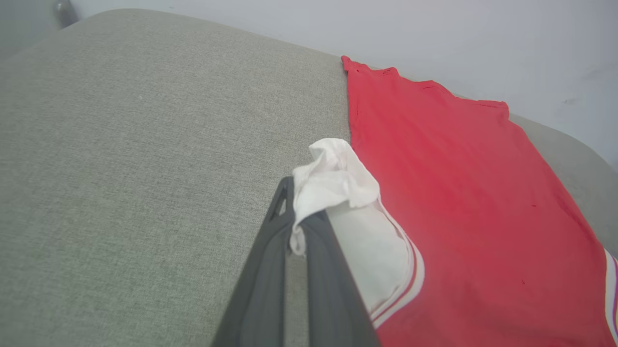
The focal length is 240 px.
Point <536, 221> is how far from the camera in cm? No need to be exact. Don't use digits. Twenty-seven centimetres
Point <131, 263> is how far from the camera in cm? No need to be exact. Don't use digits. Sixteen centimetres
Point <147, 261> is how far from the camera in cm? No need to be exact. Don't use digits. Seventeen centimetres
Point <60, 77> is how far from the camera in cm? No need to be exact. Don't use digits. Twenty-four centimetres
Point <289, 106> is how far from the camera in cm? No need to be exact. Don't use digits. Twenty-nine centimetres
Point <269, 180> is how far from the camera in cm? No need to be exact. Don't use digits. Twenty-two centimetres
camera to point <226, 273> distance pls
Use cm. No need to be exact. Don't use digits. Seventeen centimetres
